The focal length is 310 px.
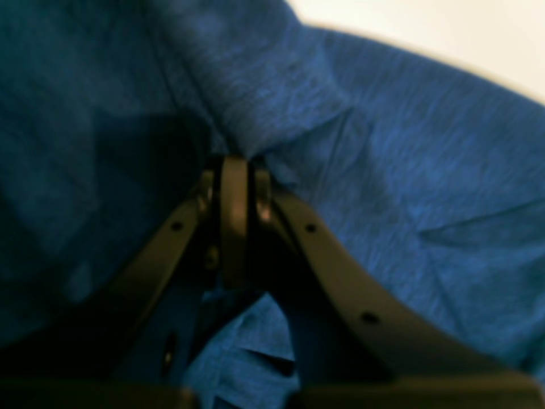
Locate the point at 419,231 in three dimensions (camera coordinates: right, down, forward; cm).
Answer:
(6.5, 1.2, 14.6)

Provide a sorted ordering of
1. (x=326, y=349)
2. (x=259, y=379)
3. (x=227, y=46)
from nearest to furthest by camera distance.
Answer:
(x=326, y=349), (x=227, y=46), (x=259, y=379)

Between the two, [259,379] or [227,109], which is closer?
[227,109]

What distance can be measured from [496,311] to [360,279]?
136 millimetres

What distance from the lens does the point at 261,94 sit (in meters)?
0.10

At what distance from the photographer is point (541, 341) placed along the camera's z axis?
0.564 feet

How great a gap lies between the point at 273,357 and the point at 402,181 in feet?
0.31

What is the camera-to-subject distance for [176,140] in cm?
12.0

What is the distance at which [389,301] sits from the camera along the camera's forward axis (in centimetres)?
6.3

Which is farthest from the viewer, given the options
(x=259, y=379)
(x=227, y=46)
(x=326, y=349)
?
(x=259, y=379)

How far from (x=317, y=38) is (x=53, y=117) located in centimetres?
10.6

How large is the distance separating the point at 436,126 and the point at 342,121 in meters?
0.04

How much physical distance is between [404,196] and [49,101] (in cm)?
15.0

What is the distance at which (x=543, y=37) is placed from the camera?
0.13 meters

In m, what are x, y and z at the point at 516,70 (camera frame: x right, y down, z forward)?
(0.095, -0.052, 0.131)

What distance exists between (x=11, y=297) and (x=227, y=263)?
11.2cm

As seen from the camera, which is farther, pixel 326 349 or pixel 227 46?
pixel 227 46

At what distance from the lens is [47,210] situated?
0.399ft

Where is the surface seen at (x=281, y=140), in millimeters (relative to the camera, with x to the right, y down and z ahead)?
(3, -22, 109)

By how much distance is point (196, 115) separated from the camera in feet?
0.38

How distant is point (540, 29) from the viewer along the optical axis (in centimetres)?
12.6

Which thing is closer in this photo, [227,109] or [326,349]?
[326,349]

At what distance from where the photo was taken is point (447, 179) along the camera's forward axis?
140 millimetres
